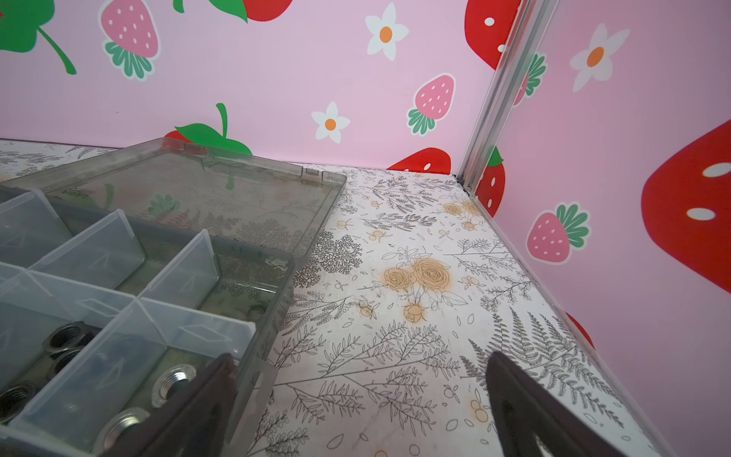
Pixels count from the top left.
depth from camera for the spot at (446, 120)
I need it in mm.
About 450 millimetres.

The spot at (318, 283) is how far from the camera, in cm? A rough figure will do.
About 25 centimetres.

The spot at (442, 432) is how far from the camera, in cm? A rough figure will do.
About 17 centimetres.

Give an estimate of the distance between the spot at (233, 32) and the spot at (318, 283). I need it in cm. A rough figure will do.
About 35 centimetres.

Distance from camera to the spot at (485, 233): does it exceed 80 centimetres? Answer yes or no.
No.

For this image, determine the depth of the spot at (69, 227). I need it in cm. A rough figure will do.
About 24 centimetres.

